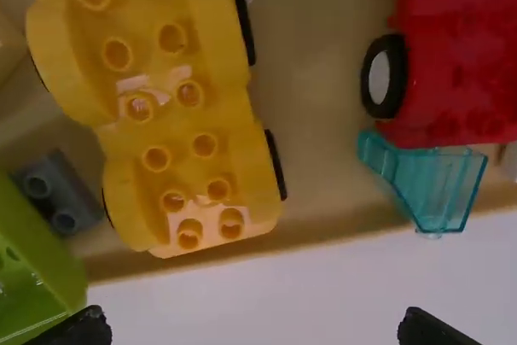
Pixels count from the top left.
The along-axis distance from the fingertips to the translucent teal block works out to 39 millimetres.
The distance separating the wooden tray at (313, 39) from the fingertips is 101 millimetres.
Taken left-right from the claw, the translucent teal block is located 64 millimetres right.
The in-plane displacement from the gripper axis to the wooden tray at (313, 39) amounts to 22 millimetres right and 74 millimetres up.
